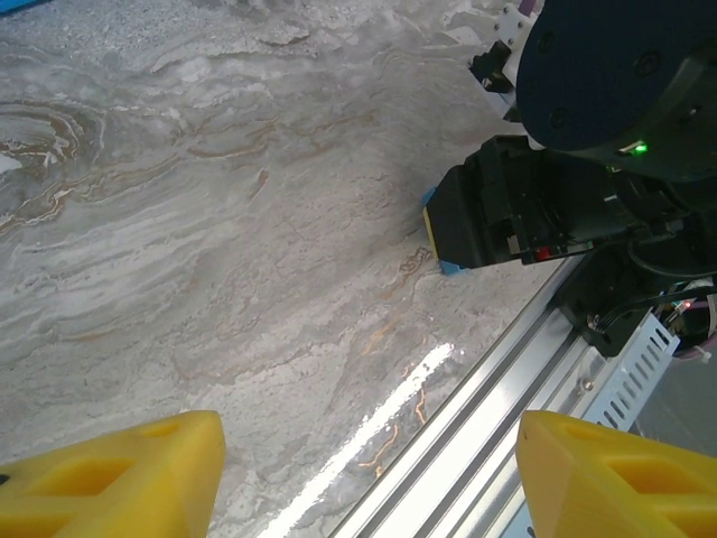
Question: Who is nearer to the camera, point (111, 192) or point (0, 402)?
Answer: point (0, 402)

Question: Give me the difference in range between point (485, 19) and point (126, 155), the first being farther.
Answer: 127 mm

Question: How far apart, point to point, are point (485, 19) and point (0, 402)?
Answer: 459 mm

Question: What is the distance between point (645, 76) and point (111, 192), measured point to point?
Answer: 274 mm

